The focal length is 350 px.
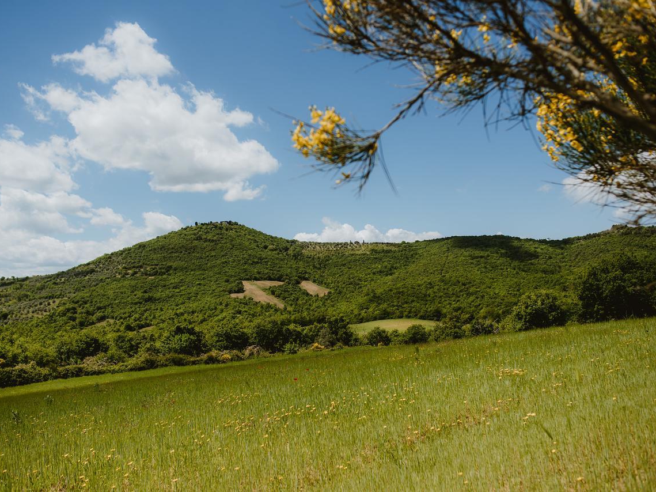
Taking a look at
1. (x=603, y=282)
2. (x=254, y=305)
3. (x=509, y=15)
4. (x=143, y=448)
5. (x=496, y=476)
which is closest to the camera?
(x=509, y=15)

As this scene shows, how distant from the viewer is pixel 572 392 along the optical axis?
763 centimetres

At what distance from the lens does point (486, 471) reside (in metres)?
4.69

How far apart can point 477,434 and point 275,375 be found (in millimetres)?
14272

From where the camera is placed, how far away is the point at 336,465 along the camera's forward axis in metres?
5.79

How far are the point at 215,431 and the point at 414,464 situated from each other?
5214 mm

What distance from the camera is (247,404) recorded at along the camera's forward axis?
11.4 m

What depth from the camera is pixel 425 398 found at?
30.1 feet

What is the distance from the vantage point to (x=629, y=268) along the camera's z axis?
108 ft

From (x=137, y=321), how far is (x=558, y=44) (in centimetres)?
7670

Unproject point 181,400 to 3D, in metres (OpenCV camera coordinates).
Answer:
(-5.84, 6.13, 13.81)

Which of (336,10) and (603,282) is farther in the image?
(603,282)

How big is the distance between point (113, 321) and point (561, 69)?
7956cm

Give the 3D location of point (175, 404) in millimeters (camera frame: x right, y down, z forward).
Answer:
(-5770, 5960, 13135)

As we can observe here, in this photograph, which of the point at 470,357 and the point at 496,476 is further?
the point at 470,357

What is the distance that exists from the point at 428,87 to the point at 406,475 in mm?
4919

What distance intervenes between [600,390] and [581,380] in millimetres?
1192

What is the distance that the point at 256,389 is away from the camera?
14.6m

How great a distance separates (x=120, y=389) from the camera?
19.3 m

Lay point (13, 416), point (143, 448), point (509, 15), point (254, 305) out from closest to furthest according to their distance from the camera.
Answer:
1. point (509, 15)
2. point (143, 448)
3. point (13, 416)
4. point (254, 305)

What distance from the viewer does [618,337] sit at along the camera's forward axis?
14.9 metres

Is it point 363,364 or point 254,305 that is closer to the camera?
point 363,364

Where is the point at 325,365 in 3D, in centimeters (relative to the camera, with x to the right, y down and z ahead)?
(-22, 723, 2139)
